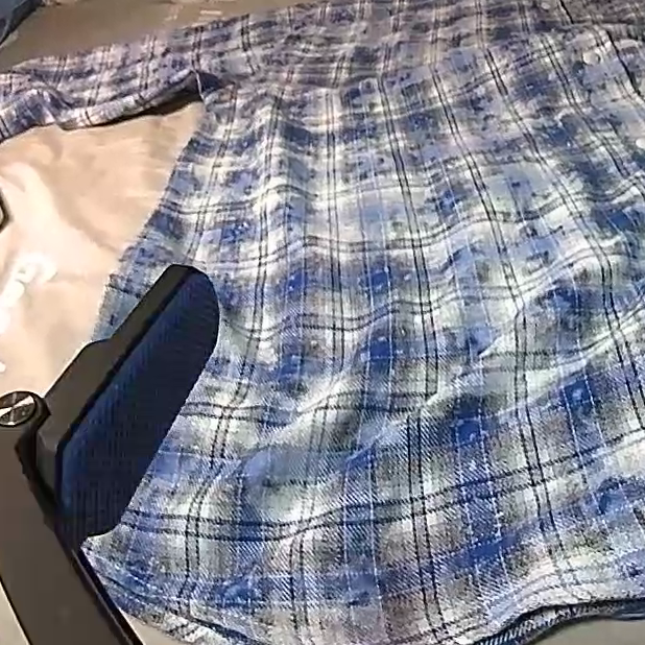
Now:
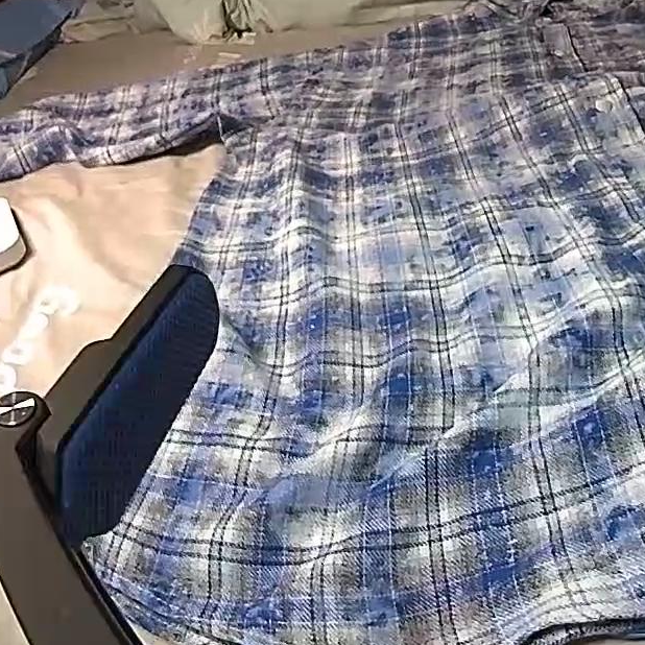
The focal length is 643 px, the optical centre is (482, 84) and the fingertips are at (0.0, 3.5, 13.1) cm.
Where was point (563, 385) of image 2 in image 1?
[550, 349]
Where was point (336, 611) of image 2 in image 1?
[317, 589]
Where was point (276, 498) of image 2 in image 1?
[253, 470]
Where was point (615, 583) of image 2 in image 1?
[607, 561]
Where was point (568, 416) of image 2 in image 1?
[556, 382]
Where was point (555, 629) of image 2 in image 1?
[545, 611]
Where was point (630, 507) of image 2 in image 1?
[622, 479]
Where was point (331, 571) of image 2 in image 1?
[310, 547]
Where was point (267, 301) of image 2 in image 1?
[245, 262]
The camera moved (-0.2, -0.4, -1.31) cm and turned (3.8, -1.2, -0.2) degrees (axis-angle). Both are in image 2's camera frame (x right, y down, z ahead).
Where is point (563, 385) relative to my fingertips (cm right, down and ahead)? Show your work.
In image 1: (550, 349)
Lens distortion: too large to triangulate
Depth ≈ 25.3 cm
Right of the camera ≈ 3.5 cm
Down from the camera ≈ 12.9 cm
Offset = (right, down, depth) − fingertips = (3.5, 12.9, 25.3) − (0.0, 3.5, 13.1) = (3.5, 9.4, 12.2) cm
If I closed now, would that point be between the fingertips? no
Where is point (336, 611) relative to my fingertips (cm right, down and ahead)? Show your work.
In image 1: (317, 589)
Lens distortion: too large to triangulate
Depth ≈ 16.4 cm
Right of the camera ≈ -5.1 cm
Down from the camera ≈ 18.4 cm
Offset = (right, down, depth) − fingertips = (-5.1, 18.4, 16.4) − (0.0, 3.5, 13.1) = (-5.1, 14.9, 3.3) cm
If I closed now, would that point be between the fingertips? no
